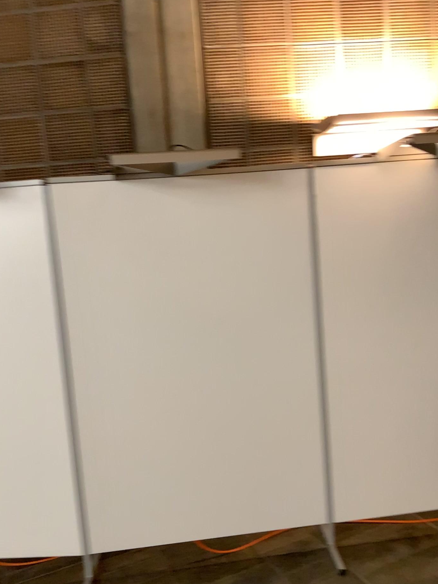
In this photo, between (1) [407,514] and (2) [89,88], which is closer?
(2) [89,88]

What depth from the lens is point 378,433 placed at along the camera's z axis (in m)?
2.60

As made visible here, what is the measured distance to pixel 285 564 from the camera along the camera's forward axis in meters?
2.55

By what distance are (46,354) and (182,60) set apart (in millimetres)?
1600

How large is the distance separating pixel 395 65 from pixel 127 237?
1665 millimetres

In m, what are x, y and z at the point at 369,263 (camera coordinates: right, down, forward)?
(0.74, -0.14, 2.49)

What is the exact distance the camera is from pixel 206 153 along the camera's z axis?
6.99 feet

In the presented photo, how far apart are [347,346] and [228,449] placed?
78 cm

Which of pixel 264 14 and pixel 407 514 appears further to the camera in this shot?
pixel 407 514

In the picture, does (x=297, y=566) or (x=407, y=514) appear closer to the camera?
(x=297, y=566)

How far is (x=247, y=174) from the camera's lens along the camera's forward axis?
2393 mm

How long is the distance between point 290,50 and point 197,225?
41.5 inches

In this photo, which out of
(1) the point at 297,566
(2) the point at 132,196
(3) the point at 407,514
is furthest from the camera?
(3) the point at 407,514

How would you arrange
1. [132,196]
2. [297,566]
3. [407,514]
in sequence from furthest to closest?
1. [407,514]
2. [297,566]
3. [132,196]

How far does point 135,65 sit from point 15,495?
2.24 m

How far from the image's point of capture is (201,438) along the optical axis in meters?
2.52

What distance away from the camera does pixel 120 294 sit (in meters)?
2.40

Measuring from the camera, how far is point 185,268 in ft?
7.94

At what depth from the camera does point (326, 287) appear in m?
2.49

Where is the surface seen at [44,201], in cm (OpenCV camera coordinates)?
(-81, -42, 234)

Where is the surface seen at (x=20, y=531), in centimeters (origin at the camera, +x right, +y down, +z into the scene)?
(-99, 120, 255)

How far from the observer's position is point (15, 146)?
264 centimetres

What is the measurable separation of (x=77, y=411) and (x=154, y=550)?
0.88 metres
